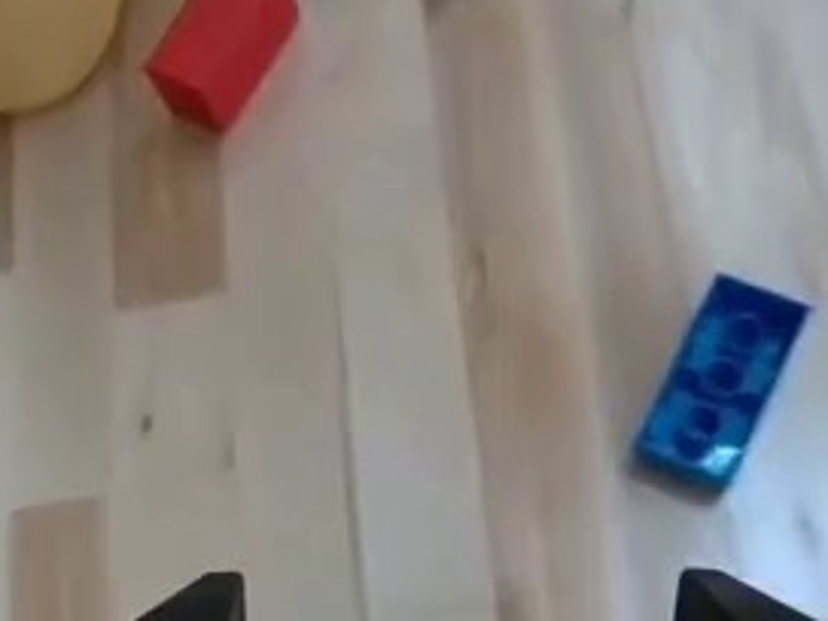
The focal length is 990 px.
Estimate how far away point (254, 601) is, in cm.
34.7
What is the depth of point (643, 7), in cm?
37.8
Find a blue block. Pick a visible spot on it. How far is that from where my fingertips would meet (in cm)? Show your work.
Where the fingertips would meet: at (455, 619), depth ≈ 10.9 cm
Blue block: at (701, 418), depth ≈ 31.5 cm
Forward = object depth - fingertip depth = 31.5 - 10.9 = 20.6 cm
Right of the fingertips ≈ 9.9 cm
Down from the fingertips ≈ -2.9 cm
Straight-line distance = sqrt(forward^2 + right^2 + down^2) = sqrt(20.6^2 + 9.9^2 + (-2.9)^2) = 23.0 cm
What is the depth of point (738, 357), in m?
0.317
